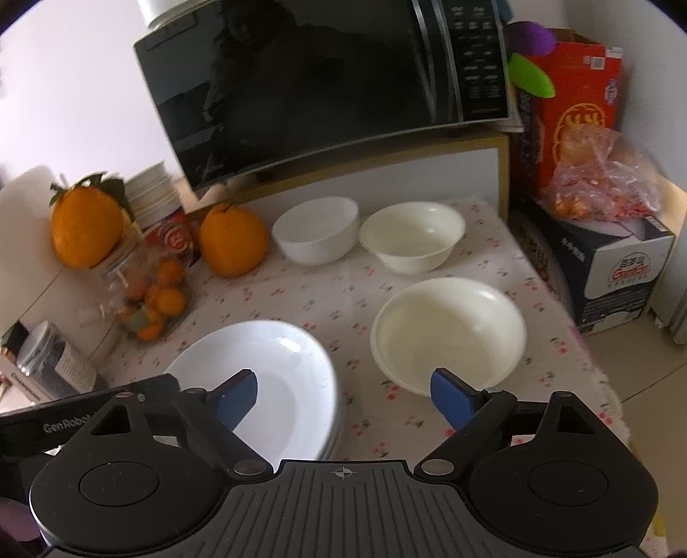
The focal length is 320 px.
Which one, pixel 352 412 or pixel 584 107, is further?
pixel 584 107

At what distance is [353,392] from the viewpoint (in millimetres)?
257

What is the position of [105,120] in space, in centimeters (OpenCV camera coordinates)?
(-50.3, -37.0, 45.9)

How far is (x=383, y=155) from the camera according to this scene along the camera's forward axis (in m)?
0.426

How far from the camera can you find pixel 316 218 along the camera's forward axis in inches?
16.83

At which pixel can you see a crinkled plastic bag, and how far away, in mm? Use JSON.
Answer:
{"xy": [601, 180], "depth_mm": 402}

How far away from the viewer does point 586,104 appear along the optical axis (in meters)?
0.387

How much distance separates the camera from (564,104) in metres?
0.394

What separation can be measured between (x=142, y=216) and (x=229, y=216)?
0.133 meters

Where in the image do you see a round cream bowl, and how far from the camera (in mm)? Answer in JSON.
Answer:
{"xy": [449, 331], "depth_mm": 271}

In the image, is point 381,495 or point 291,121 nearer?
point 381,495

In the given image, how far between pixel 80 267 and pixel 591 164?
79.2 centimetres

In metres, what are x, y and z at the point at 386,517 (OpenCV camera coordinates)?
(0.007, 0.035, 0.042)

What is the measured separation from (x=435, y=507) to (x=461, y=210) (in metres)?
0.426

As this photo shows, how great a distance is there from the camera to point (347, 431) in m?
0.231

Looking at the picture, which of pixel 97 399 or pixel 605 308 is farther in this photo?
pixel 605 308

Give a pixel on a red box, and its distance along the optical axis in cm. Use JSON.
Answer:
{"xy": [576, 112], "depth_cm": 40.3}

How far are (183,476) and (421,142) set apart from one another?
483 mm

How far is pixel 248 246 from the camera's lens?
39.8 cm

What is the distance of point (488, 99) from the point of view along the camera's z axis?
1.059 feet
